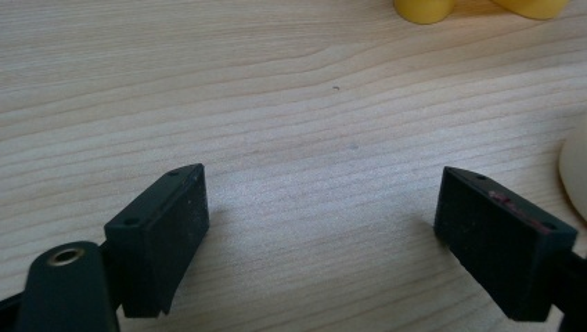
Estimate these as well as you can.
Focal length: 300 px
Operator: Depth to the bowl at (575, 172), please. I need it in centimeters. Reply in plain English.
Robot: The estimated depth of the bowl at (575, 172) from the camera is 10.2 cm.
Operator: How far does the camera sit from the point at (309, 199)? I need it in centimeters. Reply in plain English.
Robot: From where the picture was taken, the point at (309, 199) is about 10.7 cm away.
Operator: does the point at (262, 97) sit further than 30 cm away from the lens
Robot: no
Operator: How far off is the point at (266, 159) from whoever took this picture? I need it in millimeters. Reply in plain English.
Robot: From the viewpoint of this photo, the point at (266, 159) is 115 mm away.
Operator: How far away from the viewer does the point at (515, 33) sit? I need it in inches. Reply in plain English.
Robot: Seen from the camera, the point at (515, 33) lies at a depth of 5.9 in.
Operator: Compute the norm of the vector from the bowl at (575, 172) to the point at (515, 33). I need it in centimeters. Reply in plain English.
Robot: The direct distance between the bowl at (575, 172) and the point at (515, 33) works out to 8.6 cm.
